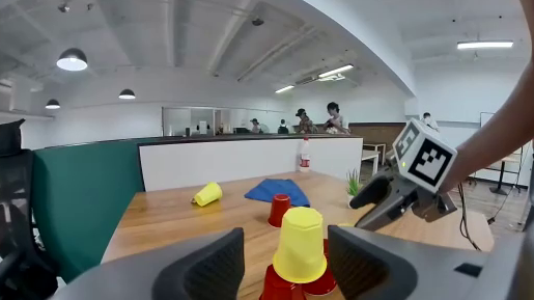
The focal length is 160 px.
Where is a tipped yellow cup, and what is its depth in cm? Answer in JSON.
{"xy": [206, 194], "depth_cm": 49.2}
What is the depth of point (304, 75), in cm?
480.9
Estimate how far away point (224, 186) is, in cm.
69.4
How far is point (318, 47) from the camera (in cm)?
351.4
